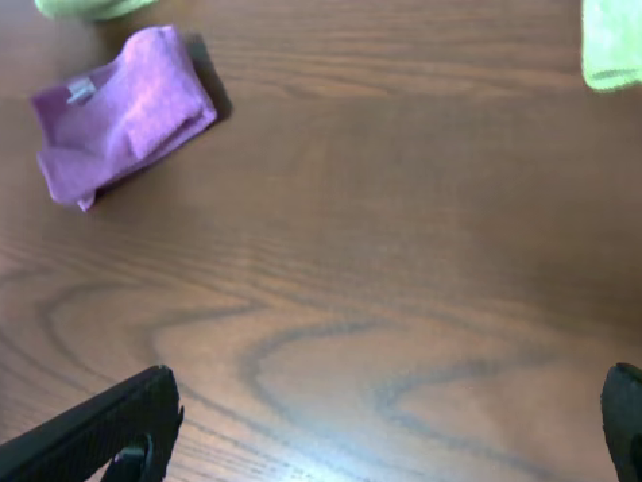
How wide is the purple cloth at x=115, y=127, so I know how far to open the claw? Roughly 162 mm.
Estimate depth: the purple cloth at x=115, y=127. Approximately 387 mm.
